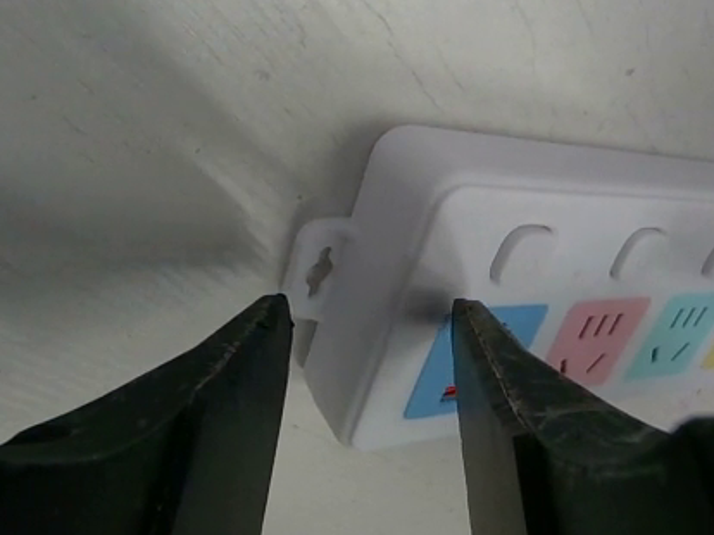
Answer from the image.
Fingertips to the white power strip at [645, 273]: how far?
8.3 centimetres

